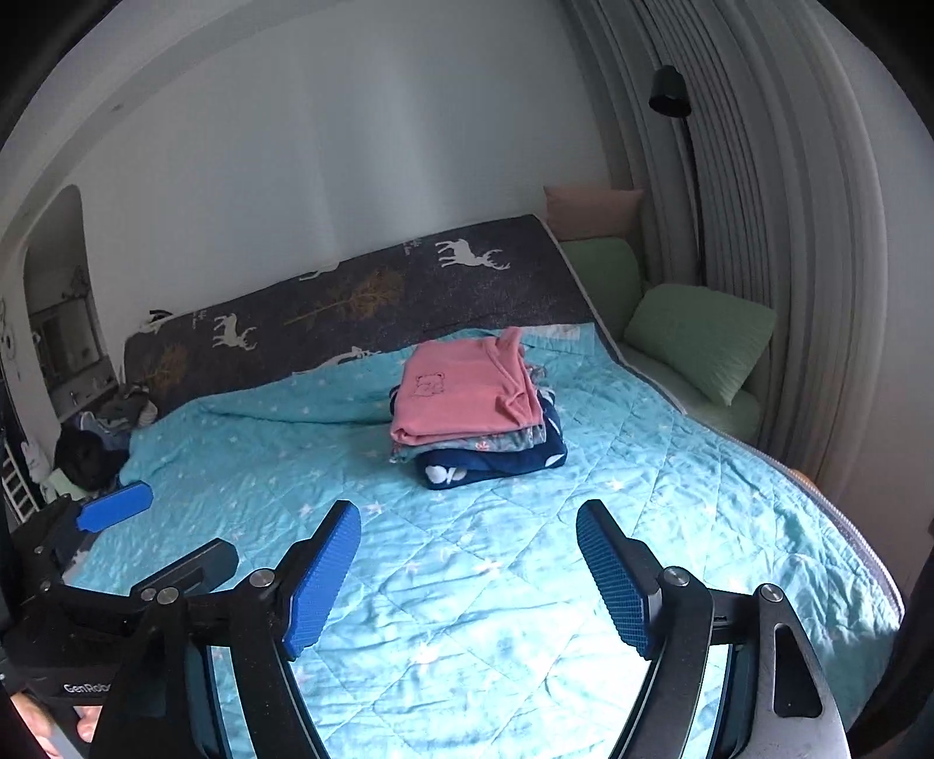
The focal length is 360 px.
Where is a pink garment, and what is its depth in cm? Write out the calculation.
Position in the image: (462, 388)
Edge pixels: (396, 399), (528, 376)
Size in the image = sqrt((528 - 396)^2 + (399 - 376)^2) = 134 px
Real size ≈ 17.8 cm
Depth = focal length * real size / size in the image = 360 * 17.8 / 134 = 47.8 cm
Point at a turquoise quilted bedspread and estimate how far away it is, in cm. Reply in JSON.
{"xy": [468, 636], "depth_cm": 26.4}
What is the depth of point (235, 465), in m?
0.801
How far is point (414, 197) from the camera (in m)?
1.256
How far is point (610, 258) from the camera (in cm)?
121.3
